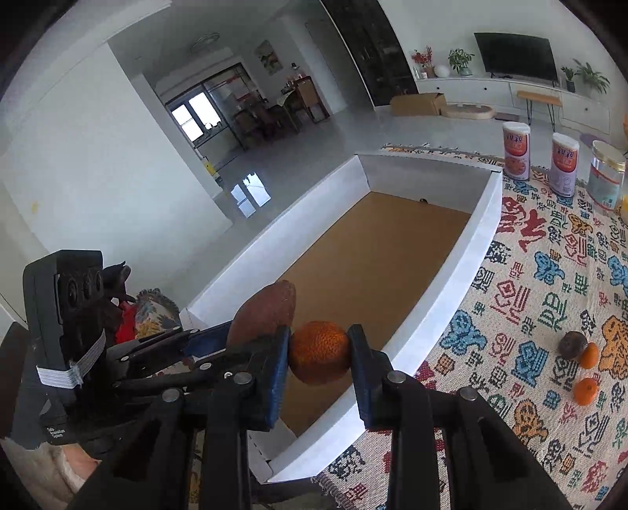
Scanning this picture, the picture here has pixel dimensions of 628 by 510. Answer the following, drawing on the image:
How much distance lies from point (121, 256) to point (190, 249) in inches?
25.72

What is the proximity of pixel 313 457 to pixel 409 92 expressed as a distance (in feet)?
11.296

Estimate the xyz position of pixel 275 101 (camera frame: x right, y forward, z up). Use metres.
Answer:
(-0.798, 3.730, 3.199)

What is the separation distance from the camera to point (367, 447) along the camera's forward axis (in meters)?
0.215

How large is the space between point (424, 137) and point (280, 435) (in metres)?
2.372

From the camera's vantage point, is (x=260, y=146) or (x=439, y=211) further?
(x=260, y=146)

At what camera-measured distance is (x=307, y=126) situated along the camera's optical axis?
12.409 ft

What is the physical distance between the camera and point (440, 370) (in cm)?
24.0

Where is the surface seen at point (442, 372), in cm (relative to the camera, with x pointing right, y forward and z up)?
(14.6, 23.6, -12.0)

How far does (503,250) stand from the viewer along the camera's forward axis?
29.2 centimetres

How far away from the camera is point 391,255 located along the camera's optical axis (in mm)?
384

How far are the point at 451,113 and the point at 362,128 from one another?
1130 mm

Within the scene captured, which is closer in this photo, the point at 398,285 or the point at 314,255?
the point at 398,285

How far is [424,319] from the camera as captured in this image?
194mm

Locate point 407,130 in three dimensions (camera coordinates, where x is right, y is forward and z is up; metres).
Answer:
(0.924, 2.066, 1.441)

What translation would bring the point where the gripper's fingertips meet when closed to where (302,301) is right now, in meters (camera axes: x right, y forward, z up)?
(-0.027, 0.272, -0.017)

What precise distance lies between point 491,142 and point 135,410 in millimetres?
2264

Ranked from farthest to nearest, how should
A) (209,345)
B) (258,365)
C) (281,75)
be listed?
(281,75), (209,345), (258,365)

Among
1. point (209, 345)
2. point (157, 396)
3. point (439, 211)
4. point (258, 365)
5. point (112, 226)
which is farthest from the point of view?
point (112, 226)

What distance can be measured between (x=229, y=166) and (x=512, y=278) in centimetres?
486.8

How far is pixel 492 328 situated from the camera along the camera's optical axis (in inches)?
9.31

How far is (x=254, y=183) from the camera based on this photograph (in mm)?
2736

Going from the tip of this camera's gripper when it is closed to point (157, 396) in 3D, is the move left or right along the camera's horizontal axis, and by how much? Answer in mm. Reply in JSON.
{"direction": "left", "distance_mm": 56}

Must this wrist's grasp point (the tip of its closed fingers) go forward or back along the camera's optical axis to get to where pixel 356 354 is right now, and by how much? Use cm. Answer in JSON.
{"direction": "back", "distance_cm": 3.3}

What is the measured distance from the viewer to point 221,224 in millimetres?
2037

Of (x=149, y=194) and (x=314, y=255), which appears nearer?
(x=314, y=255)

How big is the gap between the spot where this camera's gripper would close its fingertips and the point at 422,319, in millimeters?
111
